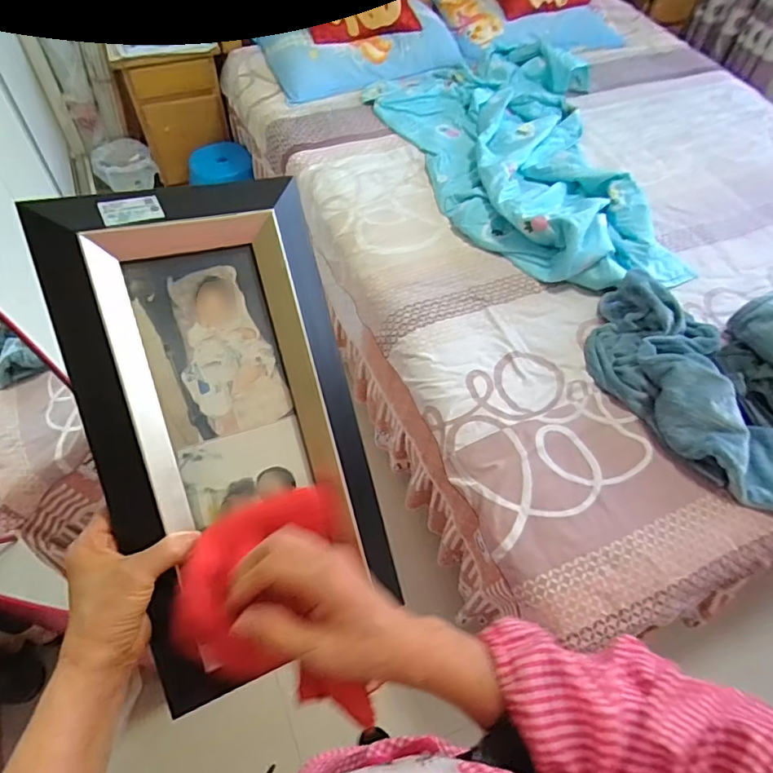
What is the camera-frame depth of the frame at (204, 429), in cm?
41.4
